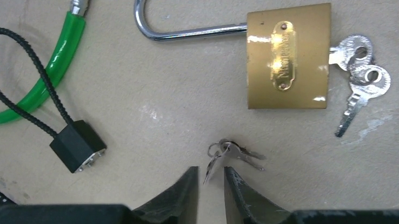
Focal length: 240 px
To line the gripper up with the brass padlock near (287, 63), it needs to move 0.043 m to the right.
Moving straight along its axis, the tool tip reaches the level of the brass padlock near (287, 63) after 0.035 m.
